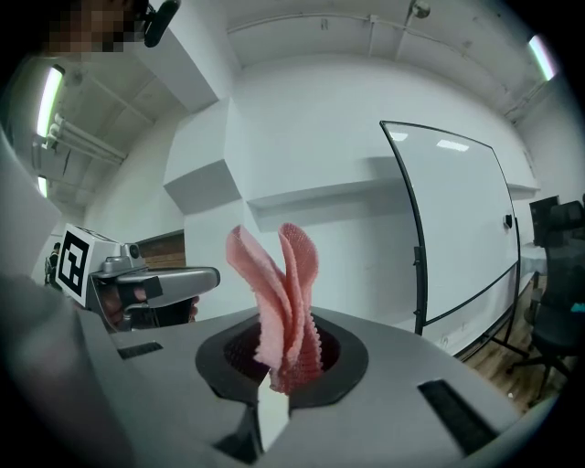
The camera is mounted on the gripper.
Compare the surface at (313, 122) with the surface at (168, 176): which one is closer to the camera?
The surface at (168, 176).
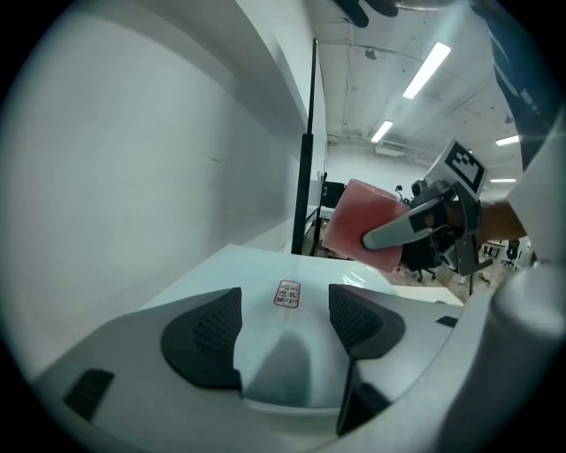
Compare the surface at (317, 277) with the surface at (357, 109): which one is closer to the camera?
The surface at (317, 277).
